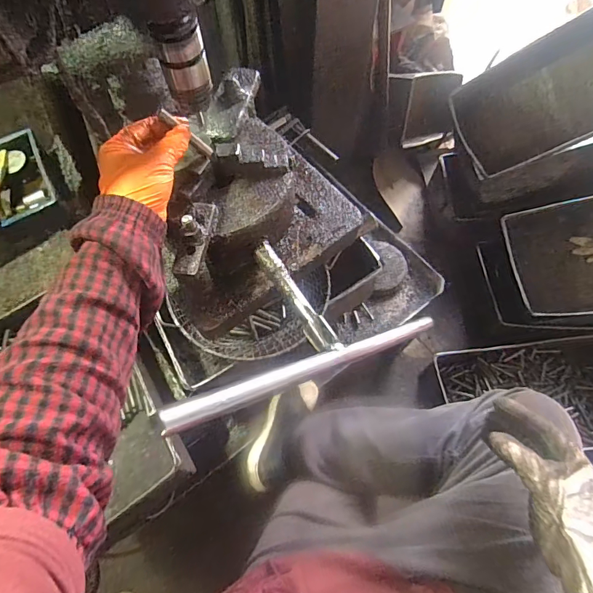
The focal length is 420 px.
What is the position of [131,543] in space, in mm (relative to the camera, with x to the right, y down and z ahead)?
(-493, 724, 1270)

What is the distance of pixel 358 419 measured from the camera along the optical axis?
760mm

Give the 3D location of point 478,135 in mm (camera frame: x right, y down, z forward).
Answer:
(692, -624, 1583)

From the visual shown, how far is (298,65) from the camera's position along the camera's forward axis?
1238mm

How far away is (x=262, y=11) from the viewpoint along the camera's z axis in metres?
1.271

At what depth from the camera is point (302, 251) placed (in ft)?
1.795

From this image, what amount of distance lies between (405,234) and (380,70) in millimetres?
697

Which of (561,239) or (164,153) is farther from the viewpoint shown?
(561,239)

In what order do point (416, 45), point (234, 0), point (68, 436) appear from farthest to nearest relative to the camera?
point (416, 45)
point (234, 0)
point (68, 436)

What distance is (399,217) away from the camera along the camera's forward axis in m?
1.762

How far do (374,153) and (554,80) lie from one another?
63.5cm

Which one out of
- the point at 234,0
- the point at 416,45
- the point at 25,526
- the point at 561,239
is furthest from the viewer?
the point at 416,45

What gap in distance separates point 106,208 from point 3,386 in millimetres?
167

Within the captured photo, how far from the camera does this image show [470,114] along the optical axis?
1.567 m

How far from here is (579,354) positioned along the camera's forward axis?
1452mm

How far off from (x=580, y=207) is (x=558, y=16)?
1053 mm

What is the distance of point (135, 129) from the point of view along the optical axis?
41.5cm

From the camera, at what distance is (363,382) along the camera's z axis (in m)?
1.459

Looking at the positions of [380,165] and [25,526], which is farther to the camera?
[380,165]

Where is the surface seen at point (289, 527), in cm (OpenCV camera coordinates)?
(-1.4, 35.6, 68.1)

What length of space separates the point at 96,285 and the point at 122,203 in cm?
8.2

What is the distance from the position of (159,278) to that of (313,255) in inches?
8.38
